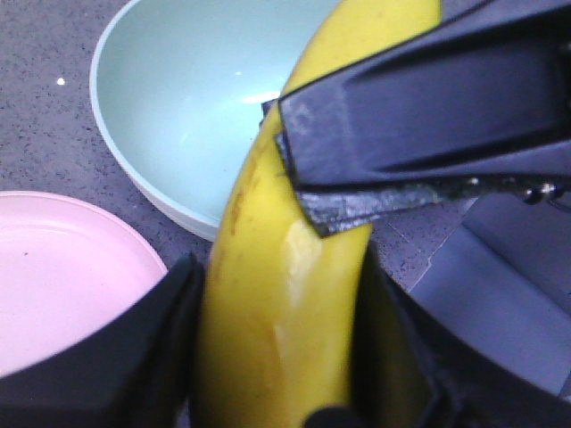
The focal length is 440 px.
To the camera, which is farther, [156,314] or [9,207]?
[9,207]

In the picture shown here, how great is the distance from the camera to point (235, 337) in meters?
0.099

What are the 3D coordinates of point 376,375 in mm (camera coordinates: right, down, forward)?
(20, 39, 95)

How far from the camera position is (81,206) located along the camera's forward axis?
0.881ft

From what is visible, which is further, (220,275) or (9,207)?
(9,207)

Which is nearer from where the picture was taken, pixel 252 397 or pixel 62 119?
pixel 252 397

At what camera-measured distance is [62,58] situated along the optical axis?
35.5 cm

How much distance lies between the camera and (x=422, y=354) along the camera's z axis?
0.255ft

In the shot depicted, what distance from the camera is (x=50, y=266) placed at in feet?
0.877

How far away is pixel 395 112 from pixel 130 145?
0.197 m

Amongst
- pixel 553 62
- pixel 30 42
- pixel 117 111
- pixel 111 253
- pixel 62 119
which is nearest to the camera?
pixel 553 62

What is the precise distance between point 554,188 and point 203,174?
0.245 metres

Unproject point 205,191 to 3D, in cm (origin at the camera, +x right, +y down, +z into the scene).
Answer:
(-5.5, -0.2, 30.1)

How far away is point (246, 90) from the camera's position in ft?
1.124

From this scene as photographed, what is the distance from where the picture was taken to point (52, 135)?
1.045 feet

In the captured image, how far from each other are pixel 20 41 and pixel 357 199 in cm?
36.9

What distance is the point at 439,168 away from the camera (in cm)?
8.8

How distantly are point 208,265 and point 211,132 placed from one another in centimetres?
22.8

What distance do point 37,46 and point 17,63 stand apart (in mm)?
23

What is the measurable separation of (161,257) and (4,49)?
220mm

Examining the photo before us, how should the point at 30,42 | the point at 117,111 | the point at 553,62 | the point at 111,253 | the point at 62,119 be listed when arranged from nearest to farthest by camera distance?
the point at 553,62, the point at 117,111, the point at 111,253, the point at 62,119, the point at 30,42

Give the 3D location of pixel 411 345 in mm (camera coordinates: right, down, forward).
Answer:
(23, 28, 80)

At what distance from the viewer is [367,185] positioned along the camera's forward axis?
0.093m
